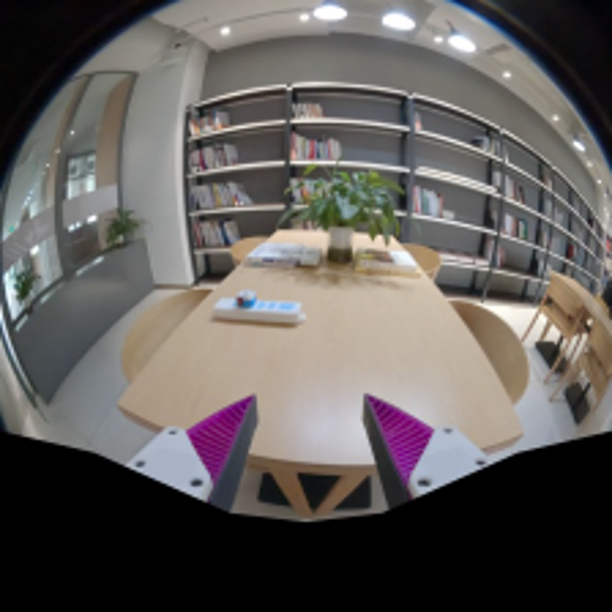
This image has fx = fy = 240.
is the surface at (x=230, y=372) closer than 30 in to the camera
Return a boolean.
true
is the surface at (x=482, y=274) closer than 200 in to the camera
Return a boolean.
true
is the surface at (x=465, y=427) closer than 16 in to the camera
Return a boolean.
true
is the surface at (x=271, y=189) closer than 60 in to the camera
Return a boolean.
false
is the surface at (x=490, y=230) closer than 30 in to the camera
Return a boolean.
false
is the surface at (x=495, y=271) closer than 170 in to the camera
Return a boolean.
true
